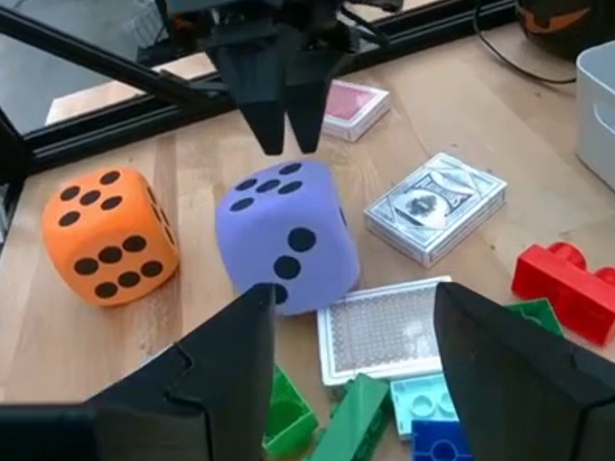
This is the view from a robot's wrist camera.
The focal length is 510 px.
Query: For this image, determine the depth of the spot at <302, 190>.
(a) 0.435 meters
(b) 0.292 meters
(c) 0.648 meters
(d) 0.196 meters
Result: (b) 0.292 meters
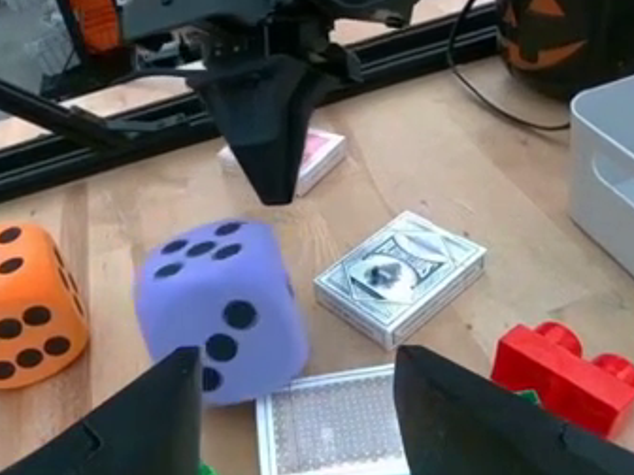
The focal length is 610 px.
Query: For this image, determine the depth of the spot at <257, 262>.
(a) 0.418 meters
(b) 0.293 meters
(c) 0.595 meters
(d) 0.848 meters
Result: (b) 0.293 meters
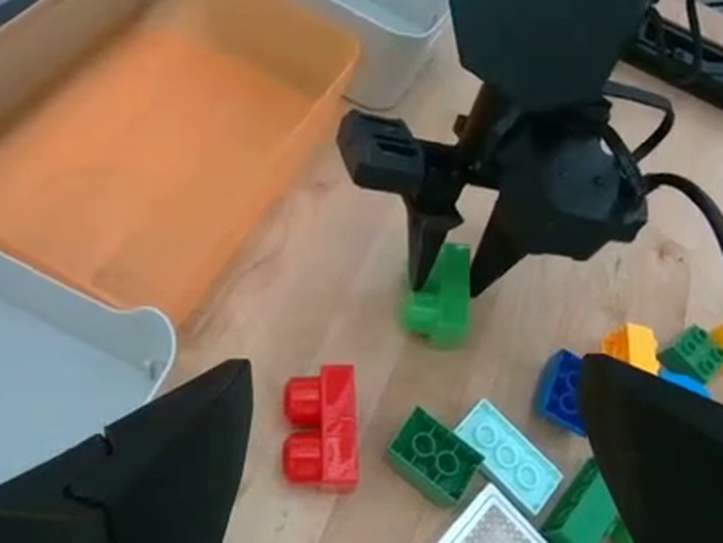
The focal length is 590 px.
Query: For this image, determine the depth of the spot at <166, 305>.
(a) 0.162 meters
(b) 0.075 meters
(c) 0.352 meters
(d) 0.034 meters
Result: (c) 0.352 meters
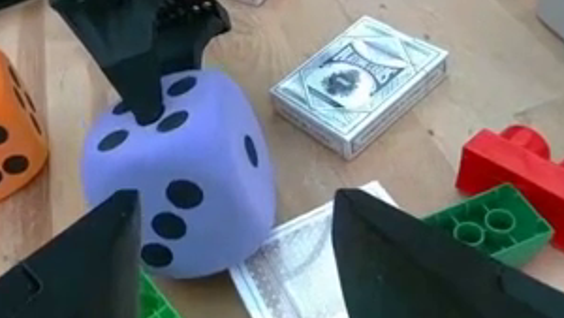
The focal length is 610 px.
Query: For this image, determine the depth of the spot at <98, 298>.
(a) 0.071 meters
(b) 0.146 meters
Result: (a) 0.071 meters
